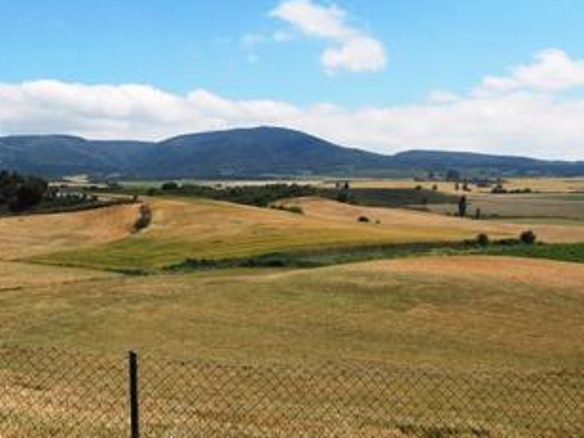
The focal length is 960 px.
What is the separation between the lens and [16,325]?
3356 cm

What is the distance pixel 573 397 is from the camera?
861 inches

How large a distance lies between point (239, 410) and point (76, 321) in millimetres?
18194

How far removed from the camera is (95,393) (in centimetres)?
1936

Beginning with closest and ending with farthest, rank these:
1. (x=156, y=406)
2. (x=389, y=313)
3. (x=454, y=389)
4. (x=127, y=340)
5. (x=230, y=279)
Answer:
(x=156, y=406)
(x=454, y=389)
(x=127, y=340)
(x=389, y=313)
(x=230, y=279)

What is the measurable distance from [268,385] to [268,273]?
28.9 meters

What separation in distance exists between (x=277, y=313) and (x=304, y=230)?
39044mm

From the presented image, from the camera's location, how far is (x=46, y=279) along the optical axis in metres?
55.6

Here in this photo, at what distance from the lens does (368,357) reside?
96.4ft

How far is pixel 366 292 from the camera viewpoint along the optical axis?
135 ft

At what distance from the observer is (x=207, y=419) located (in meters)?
16.2

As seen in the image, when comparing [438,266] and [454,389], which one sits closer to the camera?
[454,389]

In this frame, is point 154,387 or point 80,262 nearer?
point 154,387

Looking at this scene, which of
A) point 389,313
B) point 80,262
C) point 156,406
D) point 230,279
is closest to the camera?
point 156,406

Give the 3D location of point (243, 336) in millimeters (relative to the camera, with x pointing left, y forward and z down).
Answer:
(1660, 32643, 3987)

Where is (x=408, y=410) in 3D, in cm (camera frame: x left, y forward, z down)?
(-217, 1872, 363)

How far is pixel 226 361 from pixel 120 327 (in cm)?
792

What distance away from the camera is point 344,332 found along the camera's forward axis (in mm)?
33713

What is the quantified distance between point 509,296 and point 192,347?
16.1 meters

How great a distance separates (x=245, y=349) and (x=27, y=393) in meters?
12.7

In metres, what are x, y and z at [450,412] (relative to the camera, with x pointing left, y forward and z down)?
(-2.94, 18.70, 3.64)

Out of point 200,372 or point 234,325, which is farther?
point 234,325

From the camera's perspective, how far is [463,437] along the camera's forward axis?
1565 cm
